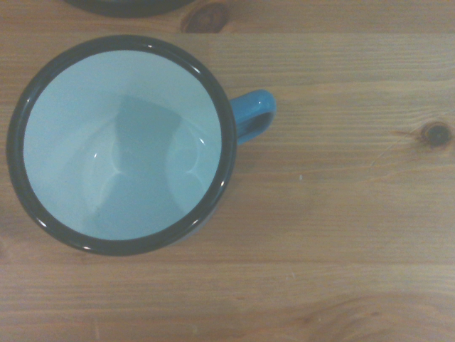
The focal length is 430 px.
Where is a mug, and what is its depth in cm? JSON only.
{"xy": [125, 131], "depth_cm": 24.5}
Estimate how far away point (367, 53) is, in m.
0.263
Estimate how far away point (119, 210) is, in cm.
24.0
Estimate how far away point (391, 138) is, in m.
0.254
